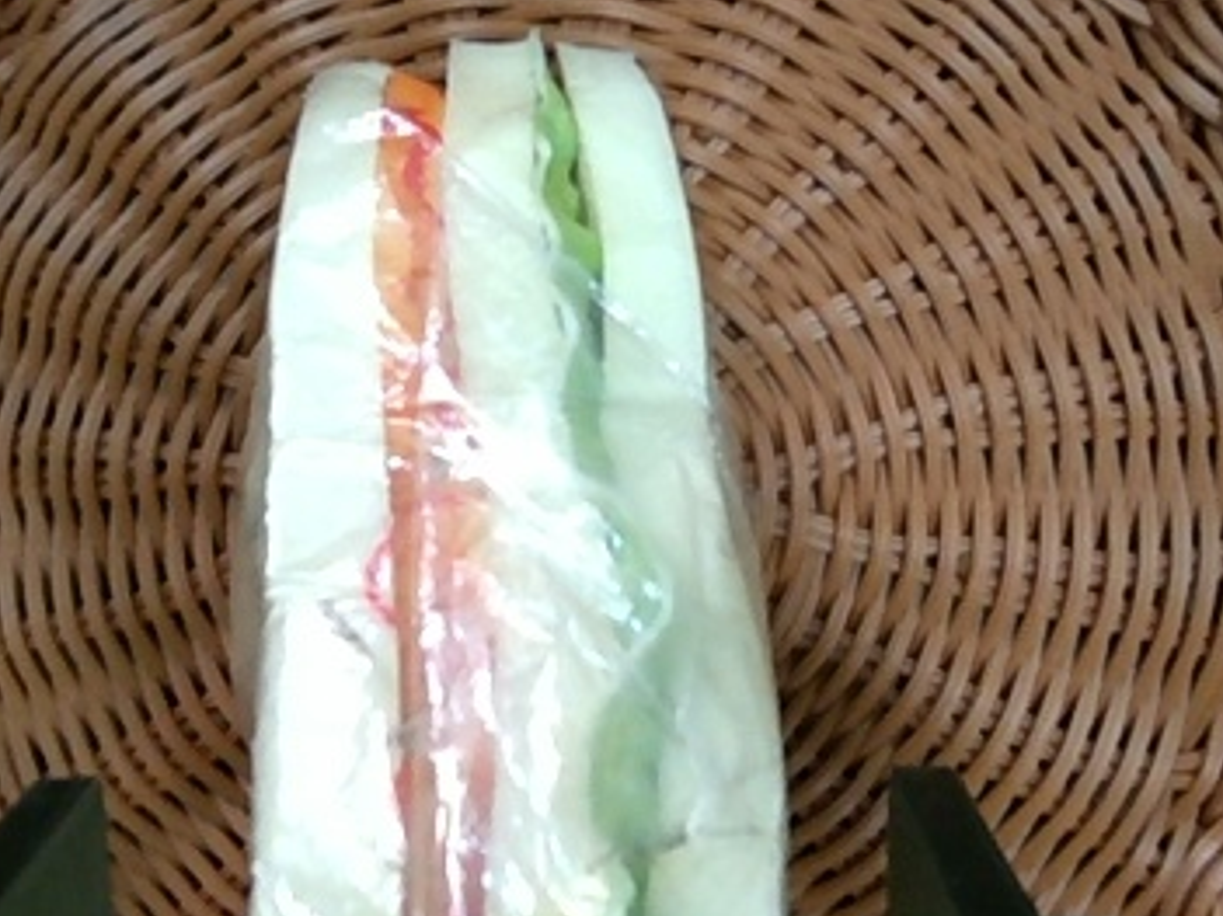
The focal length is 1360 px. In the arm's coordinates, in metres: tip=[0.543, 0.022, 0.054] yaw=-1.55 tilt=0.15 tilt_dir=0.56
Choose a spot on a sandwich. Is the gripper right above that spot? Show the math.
Sandwich: pixel (510, 625)
Going straight down, the gripper lands at: (488, 731)
Gap right in the picture: about 0.006 m
Gap up in the picture: about 0.021 m
Picture right, in the arm's axes = (cos(yaw), sin(yaw)) = (cos(-1.55), sin(-1.55)) = (0.021, -1.000)
Picture up, in the arm's axes = (-sin(yaw), cos(yaw)) = (1.000, 0.021)
Move = gap right * picture right + gap up * picture up = 0.006 * (0.021, -1.000) + 0.021 * (1.000, 0.021) = (0.021, -0.006) m
New position = tip + move = (0.543, 0.022) + (0.021, -0.006) = (0.564, 0.016) m
Length of the move = sqrt(0.021^2 + (-0.006)^2) = 0.022 m
Lined up (within 0.02 m)? 0.022 >= 0.02, so no
